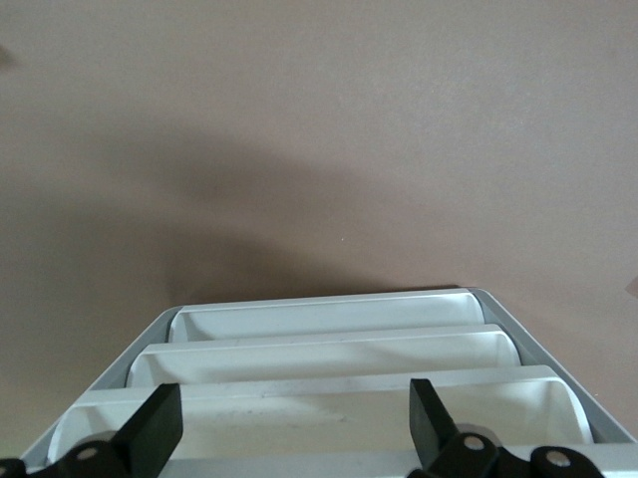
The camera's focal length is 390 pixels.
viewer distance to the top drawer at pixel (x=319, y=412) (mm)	200
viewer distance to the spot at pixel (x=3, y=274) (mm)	345
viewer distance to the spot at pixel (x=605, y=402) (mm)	374
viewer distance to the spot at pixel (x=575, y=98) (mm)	294
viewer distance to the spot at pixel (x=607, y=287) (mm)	338
